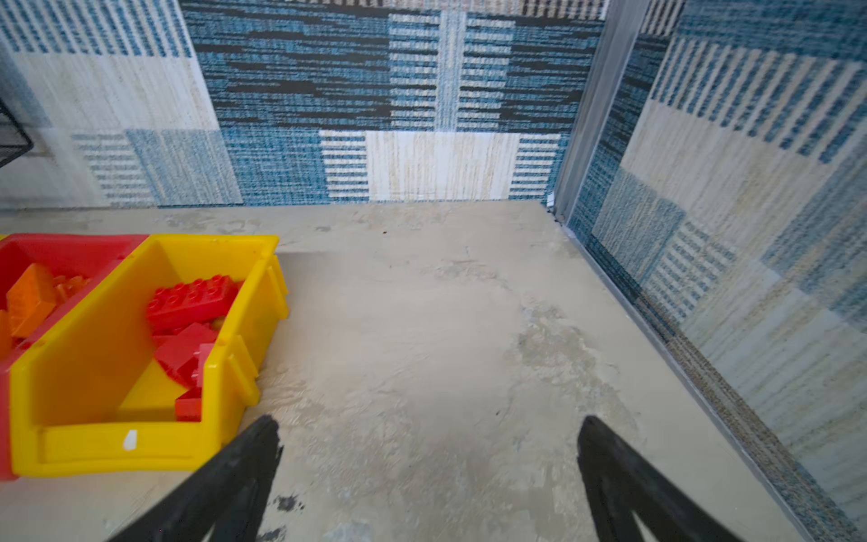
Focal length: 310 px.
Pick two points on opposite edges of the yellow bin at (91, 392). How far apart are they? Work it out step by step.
True span ≈ 18.4 cm
Opposite edges: (143, 242), (153, 469)
Span in pixels = √((153 - 143)² + (469 - 242)²) = 227 px
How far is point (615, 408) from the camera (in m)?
0.273
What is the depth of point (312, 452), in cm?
23.3
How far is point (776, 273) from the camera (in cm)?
26.9
